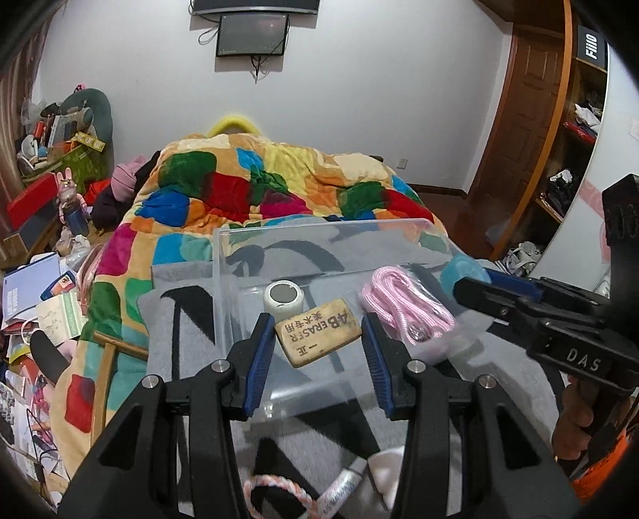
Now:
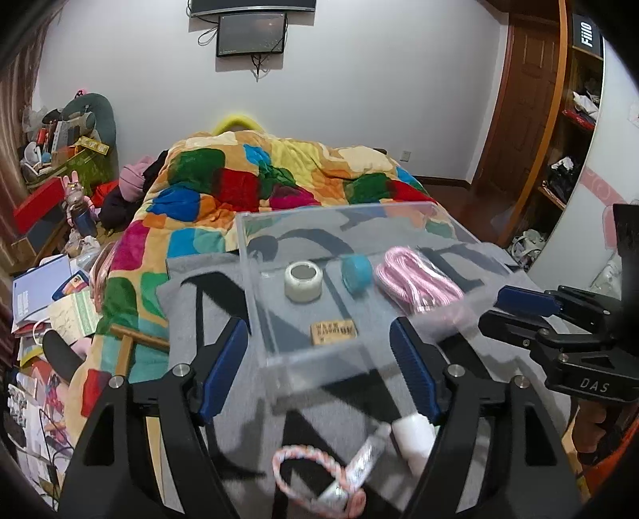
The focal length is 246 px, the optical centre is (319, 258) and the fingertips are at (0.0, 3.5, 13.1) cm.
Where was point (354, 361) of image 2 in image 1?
[333, 389]
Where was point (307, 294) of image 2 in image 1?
[286, 315]
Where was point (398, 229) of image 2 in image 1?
[390, 243]
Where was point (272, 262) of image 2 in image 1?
[254, 277]
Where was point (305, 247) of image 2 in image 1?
[293, 259]
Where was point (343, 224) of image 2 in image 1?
[333, 237]
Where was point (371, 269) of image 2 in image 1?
[356, 290]
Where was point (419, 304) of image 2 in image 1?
[407, 331]
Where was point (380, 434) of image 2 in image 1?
[356, 467]
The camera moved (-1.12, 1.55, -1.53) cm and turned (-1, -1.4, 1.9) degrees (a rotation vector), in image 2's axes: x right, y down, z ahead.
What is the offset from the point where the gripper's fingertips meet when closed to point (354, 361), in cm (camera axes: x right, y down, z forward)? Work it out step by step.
In image 1: (333, 389)
Lens distortion: too large to triangulate
Depth by eye ≈ 16.3 cm
Right of the camera ≈ 2.5 cm
Down from the camera ≈ 7.4 cm
Offset = (right, down, depth) - fingertips = (2.5, 7.4, 16.3) - (0.0, 3.5, 13.1) = (2.5, 3.9, 3.2) cm
Between the fingers? no
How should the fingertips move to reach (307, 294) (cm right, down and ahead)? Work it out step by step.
In image 1: (286, 315)
Lens distortion: too large to triangulate
Depth by eye ≈ 23.9 cm
Right of the camera = (x - centre x) · depth / focal length = (307 - 319) · 23.9 / 246 = -1.2 cm
Down from the camera = (y - centre y) · depth / focal length = (294 - 258) · 23.9 / 246 = 3.5 cm
Offset = (right, down, depth) - fingertips = (-1.2, 3.5, 23.9) - (0.0, 3.5, 13.1) = (-1.2, 0.0, 10.8) cm
Between the fingers? no
